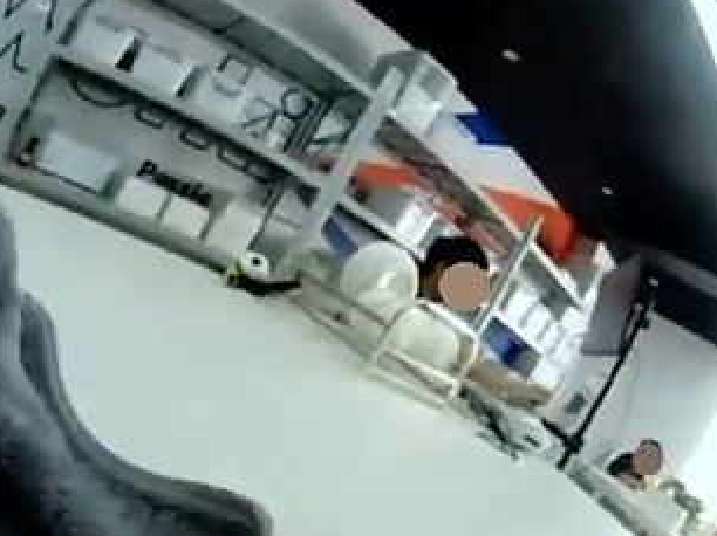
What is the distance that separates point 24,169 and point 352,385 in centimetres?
193.4

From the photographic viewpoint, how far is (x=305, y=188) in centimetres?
305.7

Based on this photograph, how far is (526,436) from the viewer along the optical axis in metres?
1.175

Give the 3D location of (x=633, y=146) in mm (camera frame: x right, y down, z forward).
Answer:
(2058, -997, 3199)

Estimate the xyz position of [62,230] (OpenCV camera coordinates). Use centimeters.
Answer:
(-47.0, -8.2, 70.5)

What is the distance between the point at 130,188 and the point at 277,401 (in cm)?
205.8

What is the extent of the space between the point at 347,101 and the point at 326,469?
2.738 m

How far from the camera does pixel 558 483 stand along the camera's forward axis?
3.606 feet

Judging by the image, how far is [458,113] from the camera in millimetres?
3749

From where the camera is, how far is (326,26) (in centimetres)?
292.8

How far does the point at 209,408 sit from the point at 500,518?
1.224 feet

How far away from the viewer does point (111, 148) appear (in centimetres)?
241.2

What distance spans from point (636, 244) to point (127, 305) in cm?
513.1

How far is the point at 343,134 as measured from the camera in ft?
10.286

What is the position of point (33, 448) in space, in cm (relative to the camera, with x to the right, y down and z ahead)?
(-12.3, 6.6, 15.1)

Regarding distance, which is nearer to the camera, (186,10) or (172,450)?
(172,450)

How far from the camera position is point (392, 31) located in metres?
3.217

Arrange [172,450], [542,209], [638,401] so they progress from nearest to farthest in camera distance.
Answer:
[172,450] → [542,209] → [638,401]

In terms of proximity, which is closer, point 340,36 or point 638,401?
point 340,36

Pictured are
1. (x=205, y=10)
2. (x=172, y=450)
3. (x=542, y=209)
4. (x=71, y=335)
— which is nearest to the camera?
(x=172, y=450)

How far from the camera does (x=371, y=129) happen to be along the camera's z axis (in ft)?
8.242

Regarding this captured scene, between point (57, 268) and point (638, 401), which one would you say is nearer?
point (57, 268)

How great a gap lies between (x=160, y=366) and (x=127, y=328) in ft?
0.236
